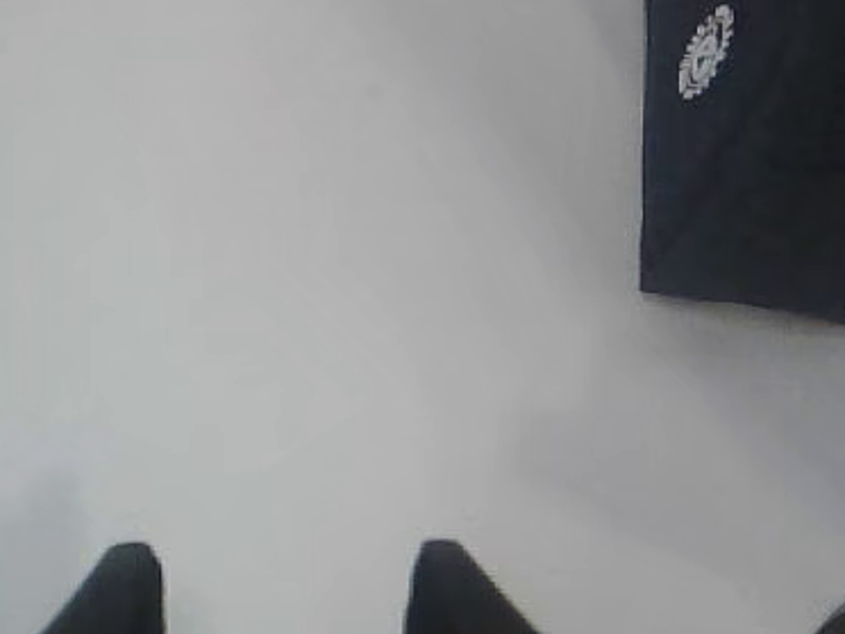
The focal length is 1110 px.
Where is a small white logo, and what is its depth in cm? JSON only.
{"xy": [707, 51], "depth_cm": 38.9}
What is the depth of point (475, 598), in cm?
10.3
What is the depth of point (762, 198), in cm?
36.0
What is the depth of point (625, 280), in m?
0.43
